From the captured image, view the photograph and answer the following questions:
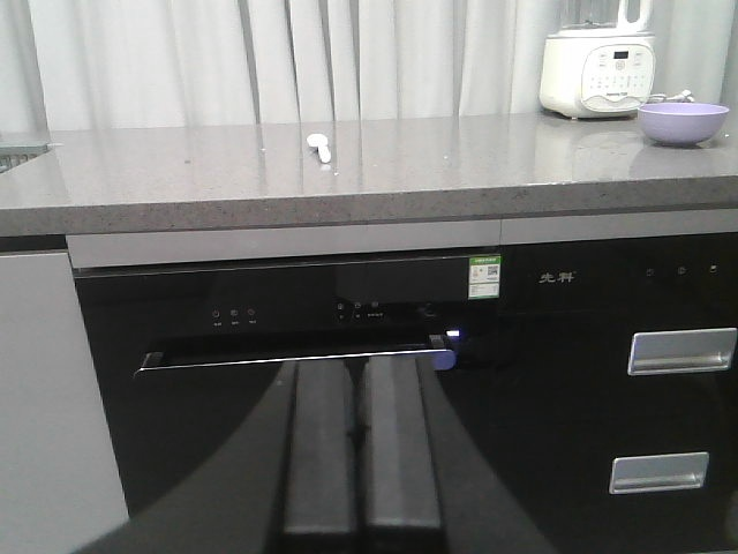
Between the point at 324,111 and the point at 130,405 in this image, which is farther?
the point at 324,111

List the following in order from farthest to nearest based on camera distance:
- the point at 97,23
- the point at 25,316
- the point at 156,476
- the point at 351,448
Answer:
the point at 97,23 > the point at 156,476 > the point at 25,316 > the point at 351,448

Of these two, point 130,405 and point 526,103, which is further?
point 526,103

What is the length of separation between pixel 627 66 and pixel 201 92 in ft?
3.043

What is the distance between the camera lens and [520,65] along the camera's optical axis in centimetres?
132.3

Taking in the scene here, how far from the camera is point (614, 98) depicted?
117.4 centimetres

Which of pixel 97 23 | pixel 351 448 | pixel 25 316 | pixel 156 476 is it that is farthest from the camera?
pixel 97 23

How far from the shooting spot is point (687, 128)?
2.960 feet

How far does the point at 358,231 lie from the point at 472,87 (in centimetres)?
70.7

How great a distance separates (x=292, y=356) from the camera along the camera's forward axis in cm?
81.9

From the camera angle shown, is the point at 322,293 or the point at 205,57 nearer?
the point at 322,293

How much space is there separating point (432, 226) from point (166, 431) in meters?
0.509

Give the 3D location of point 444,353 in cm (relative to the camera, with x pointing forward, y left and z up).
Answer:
(82.5, -12.8, -14.2)

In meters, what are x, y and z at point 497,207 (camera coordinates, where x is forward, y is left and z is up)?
(0.781, -0.194, 0.066)

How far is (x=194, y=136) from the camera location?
1.212m

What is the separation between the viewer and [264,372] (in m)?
0.847

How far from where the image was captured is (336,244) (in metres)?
0.796

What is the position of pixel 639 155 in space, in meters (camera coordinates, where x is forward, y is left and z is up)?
(0.900, -0.444, 0.158)

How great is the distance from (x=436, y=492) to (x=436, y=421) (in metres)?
0.016

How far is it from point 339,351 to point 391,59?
2.511 feet

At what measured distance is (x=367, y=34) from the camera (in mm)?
1283

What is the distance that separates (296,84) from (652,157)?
2.559 feet

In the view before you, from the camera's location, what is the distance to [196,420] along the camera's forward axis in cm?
87.5
